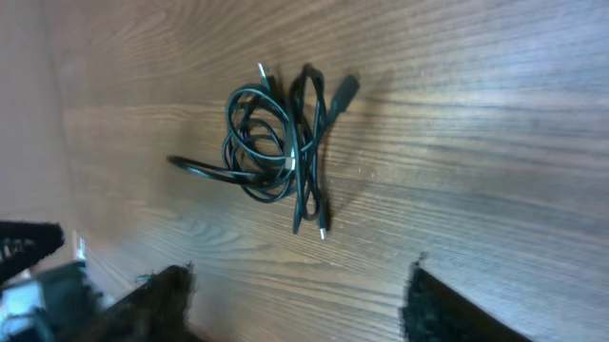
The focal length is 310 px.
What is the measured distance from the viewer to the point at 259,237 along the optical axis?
0.36 meters

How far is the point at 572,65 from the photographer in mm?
177

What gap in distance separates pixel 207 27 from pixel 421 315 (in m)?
0.37

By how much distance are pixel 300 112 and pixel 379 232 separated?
0.426ft

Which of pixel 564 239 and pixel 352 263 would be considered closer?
pixel 564 239

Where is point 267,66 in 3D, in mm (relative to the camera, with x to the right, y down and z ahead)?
(-34, -105, 314)

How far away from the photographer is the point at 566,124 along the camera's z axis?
18.2cm

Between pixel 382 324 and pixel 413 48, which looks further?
pixel 382 324

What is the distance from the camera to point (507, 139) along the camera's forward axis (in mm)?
201

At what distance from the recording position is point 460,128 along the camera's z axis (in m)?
0.22

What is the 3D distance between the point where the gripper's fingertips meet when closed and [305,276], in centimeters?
24.8

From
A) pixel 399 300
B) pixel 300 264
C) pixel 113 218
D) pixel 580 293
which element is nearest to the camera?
pixel 580 293

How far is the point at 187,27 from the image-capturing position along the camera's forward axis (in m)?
0.38

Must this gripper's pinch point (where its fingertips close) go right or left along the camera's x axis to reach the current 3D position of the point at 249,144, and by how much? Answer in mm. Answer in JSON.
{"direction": "left", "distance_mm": 58}

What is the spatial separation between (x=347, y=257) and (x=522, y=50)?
0.690 feet

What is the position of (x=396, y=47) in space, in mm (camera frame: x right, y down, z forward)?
(72, -93, 235)

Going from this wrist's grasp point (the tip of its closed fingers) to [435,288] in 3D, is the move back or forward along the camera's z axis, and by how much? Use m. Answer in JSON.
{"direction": "back", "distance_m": 0.017}

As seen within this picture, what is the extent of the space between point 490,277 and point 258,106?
0.835ft

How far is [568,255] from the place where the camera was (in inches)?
7.55

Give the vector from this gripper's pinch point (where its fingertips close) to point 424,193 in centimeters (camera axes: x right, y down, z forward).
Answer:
(9.6, -1.6, 14.5)

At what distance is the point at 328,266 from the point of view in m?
0.31

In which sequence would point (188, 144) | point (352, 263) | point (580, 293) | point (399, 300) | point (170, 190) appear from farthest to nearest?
point (170, 190) > point (188, 144) > point (352, 263) > point (399, 300) > point (580, 293)

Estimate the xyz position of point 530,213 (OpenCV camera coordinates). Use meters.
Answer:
(0.150, 0.029, 0.200)

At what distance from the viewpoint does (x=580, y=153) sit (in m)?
0.18

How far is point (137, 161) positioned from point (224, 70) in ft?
0.88

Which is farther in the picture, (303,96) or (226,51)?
(226,51)

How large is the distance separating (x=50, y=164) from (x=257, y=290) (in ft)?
2.12
